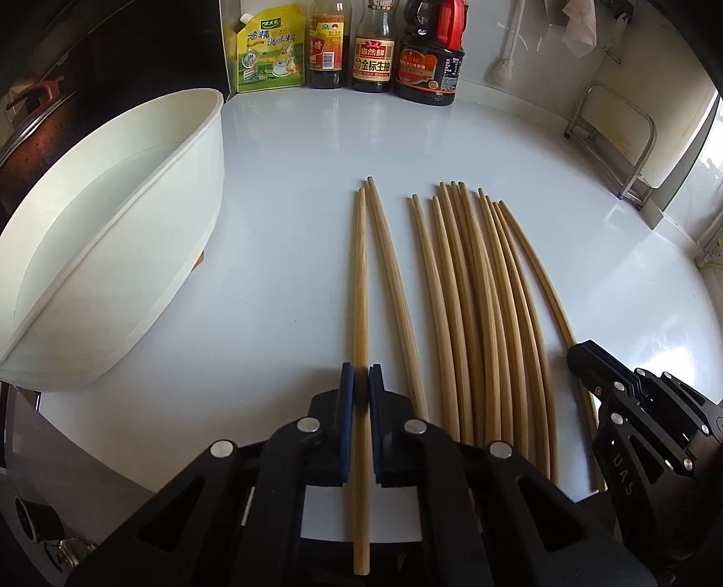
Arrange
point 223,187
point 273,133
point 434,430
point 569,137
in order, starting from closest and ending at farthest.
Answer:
1. point 434,430
2. point 223,187
3. point 273,133
4. point 569,137

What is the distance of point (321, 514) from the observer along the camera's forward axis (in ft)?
0.31

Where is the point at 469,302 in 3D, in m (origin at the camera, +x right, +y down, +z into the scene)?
(0.062, 0.000, 0.150)

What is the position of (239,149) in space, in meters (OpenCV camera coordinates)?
(-0.126, -0.160, 0.235)

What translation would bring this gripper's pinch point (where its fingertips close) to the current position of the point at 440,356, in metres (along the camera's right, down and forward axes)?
(0.041, -0.008, 0.005)

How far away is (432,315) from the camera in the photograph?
0.492ft

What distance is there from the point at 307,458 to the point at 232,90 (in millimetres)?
540

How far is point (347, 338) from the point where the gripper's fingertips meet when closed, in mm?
20

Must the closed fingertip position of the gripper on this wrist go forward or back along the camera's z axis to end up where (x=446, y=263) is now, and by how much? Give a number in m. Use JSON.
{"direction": "forward", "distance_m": 0.034}

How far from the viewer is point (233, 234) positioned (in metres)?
0.17

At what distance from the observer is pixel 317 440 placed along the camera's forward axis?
7.3cm

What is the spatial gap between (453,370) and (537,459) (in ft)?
0.24

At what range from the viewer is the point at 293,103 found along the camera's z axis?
0.31 metres

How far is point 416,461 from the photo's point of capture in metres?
0.07

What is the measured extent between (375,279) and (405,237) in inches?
1.62

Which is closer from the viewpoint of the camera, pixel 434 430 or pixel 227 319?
pixel 434 430

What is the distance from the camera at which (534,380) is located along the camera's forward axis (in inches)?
5.05

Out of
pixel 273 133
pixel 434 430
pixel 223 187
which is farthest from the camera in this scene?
pixel 273 133

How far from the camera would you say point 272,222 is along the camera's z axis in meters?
0.18

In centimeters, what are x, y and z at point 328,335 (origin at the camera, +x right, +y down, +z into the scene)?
(-1.7, 1.7, 14.0)

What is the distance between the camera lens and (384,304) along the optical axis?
0.15m

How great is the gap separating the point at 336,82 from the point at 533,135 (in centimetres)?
34.2

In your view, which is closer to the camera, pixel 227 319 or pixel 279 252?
pixel 227 319

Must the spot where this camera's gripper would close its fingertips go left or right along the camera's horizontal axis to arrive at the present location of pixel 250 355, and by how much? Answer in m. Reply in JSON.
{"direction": "left", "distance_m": 0.056}

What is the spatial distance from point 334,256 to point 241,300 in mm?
61

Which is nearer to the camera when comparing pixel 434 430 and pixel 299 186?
pixel 434 430

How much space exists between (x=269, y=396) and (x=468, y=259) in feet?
0.47
